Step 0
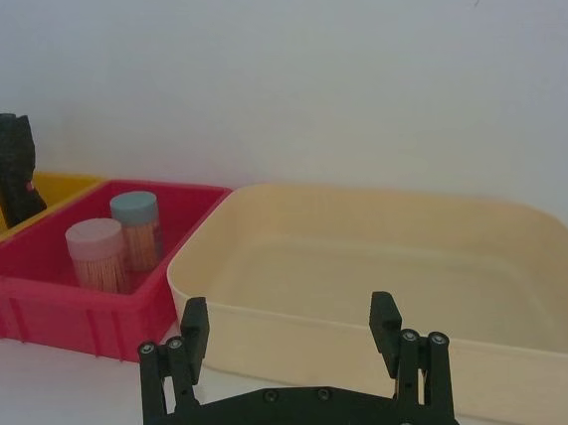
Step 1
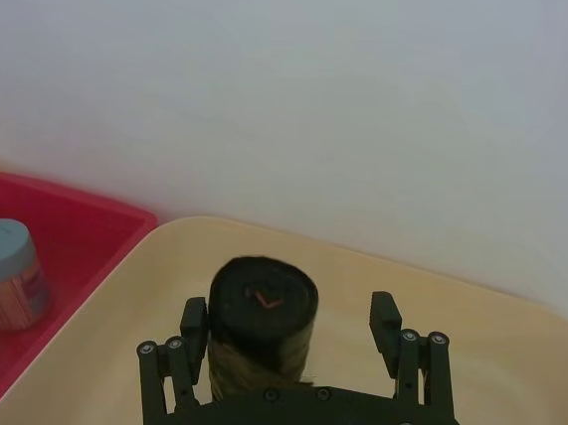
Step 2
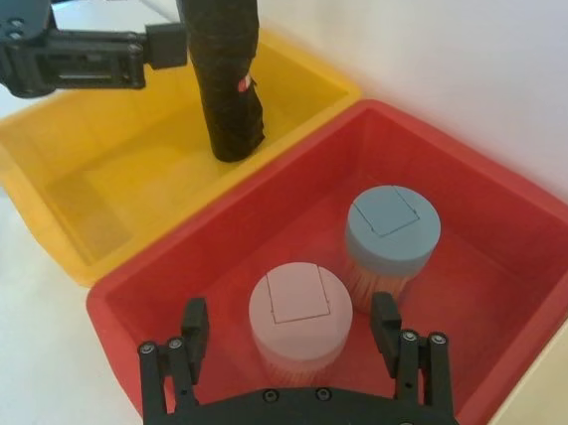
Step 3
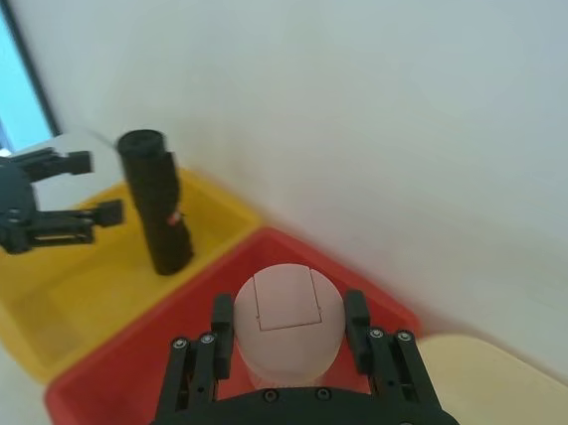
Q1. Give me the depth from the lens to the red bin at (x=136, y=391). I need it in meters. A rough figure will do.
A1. The red bin at (x=136, y=391) sits about 0.32 meters away.

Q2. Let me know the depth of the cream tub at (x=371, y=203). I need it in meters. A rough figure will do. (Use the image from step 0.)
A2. I'd say 0.47 meters.

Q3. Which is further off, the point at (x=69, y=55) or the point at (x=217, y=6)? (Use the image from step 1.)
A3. I think the point at (x=69, y=55).

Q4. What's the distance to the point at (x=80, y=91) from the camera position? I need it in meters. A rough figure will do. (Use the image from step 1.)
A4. Roughly 0.33 meters from the viewpoint.

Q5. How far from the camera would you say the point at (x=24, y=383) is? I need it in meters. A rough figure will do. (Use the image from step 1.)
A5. Approximately 0.21 meters.

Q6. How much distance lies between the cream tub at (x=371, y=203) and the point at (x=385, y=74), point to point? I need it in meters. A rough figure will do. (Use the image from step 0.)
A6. Straight line: 0.15 meters.

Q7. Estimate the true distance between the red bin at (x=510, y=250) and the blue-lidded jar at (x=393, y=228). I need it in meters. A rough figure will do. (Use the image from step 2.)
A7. Best guess: 0.11 meters.

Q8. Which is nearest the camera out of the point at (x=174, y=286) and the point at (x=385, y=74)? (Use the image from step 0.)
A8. I'd say the point at (x=174, y=286).

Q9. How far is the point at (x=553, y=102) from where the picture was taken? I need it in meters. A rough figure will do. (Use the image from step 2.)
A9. Maybe 0.24 meters.

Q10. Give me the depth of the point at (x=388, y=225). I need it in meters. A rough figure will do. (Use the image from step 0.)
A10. I'd estimate 0.48 meters.

